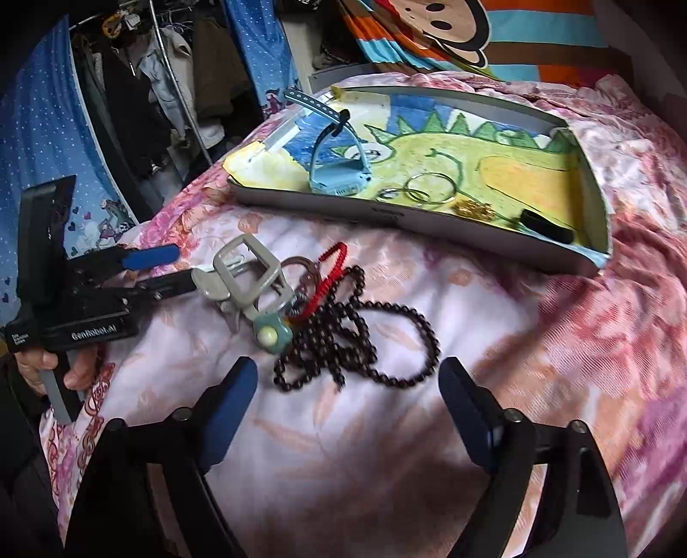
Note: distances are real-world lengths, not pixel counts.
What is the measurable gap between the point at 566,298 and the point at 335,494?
16.9 cm

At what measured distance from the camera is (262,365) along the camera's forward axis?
14.6 cm

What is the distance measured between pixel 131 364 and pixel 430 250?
0.237 meters

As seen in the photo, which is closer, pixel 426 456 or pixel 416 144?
pixel 426 456

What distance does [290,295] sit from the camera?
0.554ft

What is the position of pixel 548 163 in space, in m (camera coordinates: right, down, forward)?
(0.214, -0.132, 0.191)

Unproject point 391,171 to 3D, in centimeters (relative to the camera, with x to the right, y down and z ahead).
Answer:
(4.5, -11.3, 23.3)

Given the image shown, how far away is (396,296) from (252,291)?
3.50 inches

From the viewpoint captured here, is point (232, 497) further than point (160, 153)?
No

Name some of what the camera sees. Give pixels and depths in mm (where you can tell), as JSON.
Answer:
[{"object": "dark beaded necklace", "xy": [365, 339]}, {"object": "crammed clothes rack", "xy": [142, 86]}, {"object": "crayon dinosaur drawing", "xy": [530, 182], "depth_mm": 187}, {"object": "red cord", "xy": [333, 272]}, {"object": "pale green flower charm", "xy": [271, 337], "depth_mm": 145}, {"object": "small gold chain", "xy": [472, 210]}]

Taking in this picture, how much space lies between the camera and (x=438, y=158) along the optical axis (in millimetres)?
230

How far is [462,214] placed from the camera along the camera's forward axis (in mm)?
183

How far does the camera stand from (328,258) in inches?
7.23

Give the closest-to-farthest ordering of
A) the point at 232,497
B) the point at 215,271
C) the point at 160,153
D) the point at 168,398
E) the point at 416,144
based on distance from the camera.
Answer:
1. the point at 232,497
2. the point at 168,398
3. the point at 215,271
4. the point at 416,144
5. the point at 160,153

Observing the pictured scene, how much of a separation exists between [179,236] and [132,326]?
0.145 m

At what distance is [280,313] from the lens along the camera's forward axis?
15.6 cm

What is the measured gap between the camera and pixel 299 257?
0.627ft

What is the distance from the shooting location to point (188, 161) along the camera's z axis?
3.553 feet
